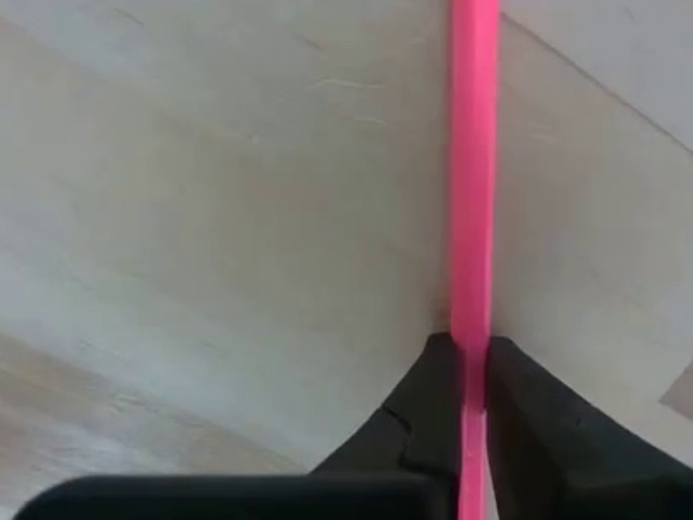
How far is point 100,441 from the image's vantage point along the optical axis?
4.51 inches

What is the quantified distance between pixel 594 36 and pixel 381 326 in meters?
0.061

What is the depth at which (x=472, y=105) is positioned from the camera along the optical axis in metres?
0.089

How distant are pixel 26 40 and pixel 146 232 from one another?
0.033 meters

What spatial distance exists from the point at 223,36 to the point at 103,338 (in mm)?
58

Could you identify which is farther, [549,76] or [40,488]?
[40,488]

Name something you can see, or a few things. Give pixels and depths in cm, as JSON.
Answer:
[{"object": "table", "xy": [172, 210], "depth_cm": 9.8}, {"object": "pink pen", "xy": [474, 158], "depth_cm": 9.2}]

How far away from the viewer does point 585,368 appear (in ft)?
0.345

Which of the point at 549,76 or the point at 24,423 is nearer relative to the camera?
the point at 549,76

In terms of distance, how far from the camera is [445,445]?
2.52 inches

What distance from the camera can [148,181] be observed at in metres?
0.097

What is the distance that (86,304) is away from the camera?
105mm

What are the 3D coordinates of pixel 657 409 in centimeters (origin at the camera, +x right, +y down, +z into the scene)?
(6.4, 3.1, 10.8)

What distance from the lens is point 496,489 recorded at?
8.5 centimetres

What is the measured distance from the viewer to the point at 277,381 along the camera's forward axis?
10.9 centimetres

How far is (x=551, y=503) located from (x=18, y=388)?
0.098m

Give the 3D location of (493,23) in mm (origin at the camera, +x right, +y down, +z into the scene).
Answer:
(23, -37, 85)
